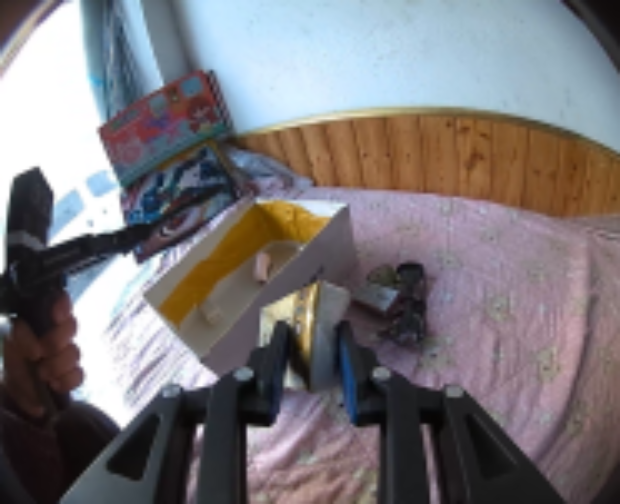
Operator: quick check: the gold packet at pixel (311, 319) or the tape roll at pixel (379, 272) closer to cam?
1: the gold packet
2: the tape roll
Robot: 1
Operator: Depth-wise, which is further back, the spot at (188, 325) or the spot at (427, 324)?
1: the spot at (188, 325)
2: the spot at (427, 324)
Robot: 1
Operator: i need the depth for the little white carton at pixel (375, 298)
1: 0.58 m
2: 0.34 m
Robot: 2
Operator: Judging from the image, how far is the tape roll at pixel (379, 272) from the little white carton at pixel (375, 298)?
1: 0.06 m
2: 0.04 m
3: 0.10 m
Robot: 1
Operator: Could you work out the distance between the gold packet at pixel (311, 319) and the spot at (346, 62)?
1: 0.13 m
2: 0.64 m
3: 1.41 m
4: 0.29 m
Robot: 2
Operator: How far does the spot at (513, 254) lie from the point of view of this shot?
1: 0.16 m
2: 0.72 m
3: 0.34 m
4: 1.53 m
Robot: 3
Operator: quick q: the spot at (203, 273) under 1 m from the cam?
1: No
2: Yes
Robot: 2
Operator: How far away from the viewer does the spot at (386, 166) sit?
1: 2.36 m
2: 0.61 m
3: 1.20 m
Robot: 2
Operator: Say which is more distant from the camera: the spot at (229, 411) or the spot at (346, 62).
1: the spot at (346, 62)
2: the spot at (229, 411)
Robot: 1
